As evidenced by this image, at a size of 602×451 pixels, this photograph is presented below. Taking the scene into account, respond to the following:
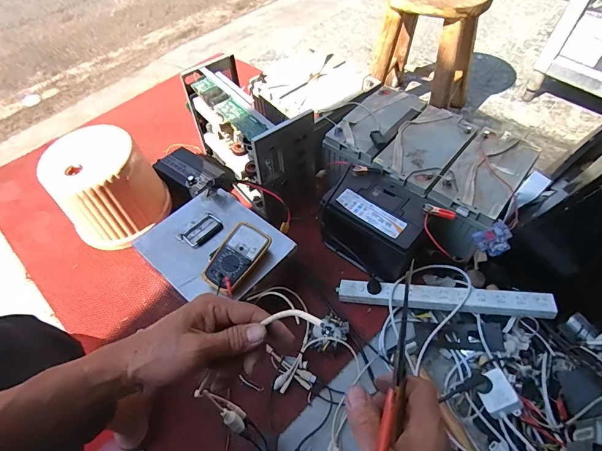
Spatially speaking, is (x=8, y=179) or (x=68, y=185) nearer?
(x=68, y=185)

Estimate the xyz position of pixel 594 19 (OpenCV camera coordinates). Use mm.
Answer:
(944, -662, 1183)

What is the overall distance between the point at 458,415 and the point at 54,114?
185.1cm

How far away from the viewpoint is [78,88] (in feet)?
5.587

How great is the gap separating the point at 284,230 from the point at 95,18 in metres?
1.917

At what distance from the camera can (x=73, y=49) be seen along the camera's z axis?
1876mm

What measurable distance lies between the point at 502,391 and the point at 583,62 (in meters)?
1.178

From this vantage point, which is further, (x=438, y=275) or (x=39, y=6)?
(x=39, y=6)

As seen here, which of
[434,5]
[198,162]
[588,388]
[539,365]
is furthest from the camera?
[198,162]

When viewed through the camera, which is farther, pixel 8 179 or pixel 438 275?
pixel 8 179

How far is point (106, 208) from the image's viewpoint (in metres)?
0.974

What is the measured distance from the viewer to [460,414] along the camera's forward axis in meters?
0.797

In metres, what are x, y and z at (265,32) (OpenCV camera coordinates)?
(-0.182, -0.998, 1.907)

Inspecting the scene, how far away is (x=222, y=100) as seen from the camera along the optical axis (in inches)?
39.07

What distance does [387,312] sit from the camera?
0.918 m

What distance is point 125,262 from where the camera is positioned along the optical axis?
1.064 metres

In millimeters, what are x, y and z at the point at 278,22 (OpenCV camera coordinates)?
(-120, -1088, 1974)

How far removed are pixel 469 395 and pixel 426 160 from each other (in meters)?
0.571

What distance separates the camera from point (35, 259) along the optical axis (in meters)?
1.097

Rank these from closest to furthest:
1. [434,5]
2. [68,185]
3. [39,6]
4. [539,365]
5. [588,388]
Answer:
[588,388] < [539,365] < [68,185] < [434,5] < [39,6]

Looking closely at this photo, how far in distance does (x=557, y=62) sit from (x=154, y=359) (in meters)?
1.588

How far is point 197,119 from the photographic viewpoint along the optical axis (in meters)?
1.174

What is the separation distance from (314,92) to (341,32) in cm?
85.2
